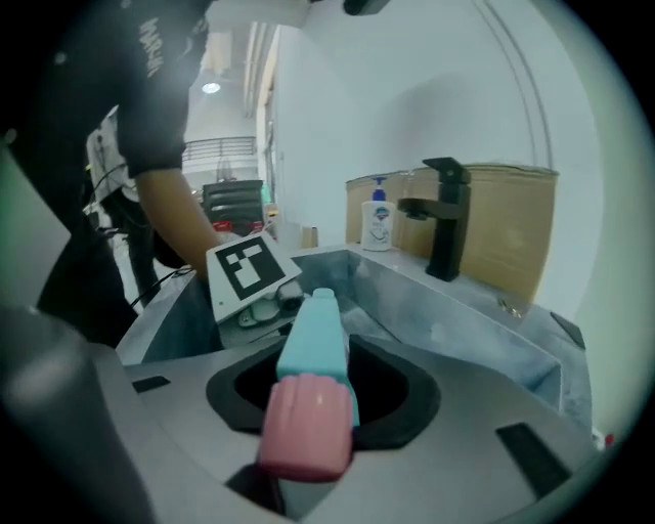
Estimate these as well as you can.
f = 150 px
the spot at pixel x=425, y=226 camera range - 0.315 m
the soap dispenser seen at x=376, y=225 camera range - 0.339 m
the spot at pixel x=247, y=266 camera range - 0.134 m
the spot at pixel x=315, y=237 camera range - 0.990 m
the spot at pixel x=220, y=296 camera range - 0.116 m
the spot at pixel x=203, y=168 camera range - 3.535 m
